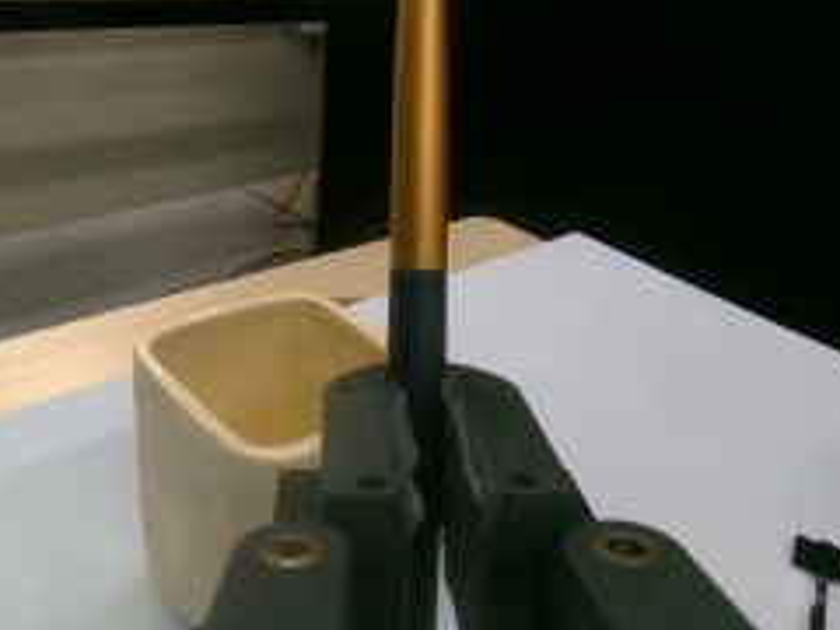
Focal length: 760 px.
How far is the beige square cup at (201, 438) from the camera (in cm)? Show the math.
Actual size ~ 10.1 cm
Opposite edges: (144, 517), (307, 294)
Apparent size = sqrt((307 - 144)**2 + (517 - 294)**2) = 276 px
Depth = focal length * actual size / apparent size = 760 * 10.1 / 276 = 27.8 cm
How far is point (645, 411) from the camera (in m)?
0.447
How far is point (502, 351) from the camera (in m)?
0.485
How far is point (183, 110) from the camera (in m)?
1.569
